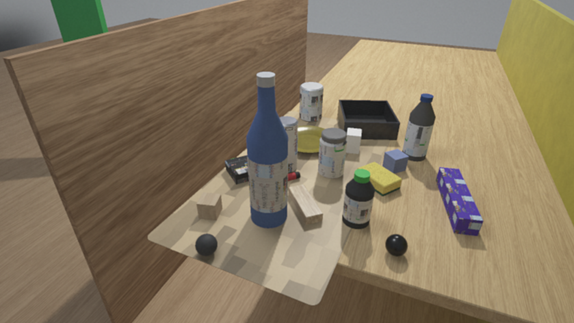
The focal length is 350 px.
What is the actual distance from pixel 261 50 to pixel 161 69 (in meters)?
0.712

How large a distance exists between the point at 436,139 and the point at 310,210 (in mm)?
527

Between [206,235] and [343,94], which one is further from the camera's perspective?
[343,94]

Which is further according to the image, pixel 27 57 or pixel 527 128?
pixel 527 128

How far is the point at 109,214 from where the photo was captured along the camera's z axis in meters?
0.997

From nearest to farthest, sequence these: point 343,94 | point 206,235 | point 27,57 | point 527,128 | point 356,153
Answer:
point 206,235
point 27,57
point 356,153
point 527,128
point 343,94

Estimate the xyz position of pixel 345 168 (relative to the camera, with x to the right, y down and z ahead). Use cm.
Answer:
(14.8, 1.8, 88.4)

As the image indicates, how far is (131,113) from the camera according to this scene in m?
0.994

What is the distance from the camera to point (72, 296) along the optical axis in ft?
4.190

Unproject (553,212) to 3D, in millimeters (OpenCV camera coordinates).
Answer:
(571, 109, 747)

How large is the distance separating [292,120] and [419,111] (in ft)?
1.049

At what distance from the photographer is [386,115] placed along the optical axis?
111.4 cm

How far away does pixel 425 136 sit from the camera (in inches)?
34.62

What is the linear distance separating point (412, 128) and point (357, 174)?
31.4 centimetres

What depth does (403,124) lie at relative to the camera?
3.647ft

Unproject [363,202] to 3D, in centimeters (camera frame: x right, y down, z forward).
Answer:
(14.5, 7.8, 66.0)

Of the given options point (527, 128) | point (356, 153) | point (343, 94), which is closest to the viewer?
point (356, 153)

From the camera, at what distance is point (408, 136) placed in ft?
2.961

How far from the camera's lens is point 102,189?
3.124 feet

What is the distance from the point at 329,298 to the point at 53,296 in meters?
1.011

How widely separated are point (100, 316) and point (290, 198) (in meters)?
0.905

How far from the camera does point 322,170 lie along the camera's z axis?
83.7cm
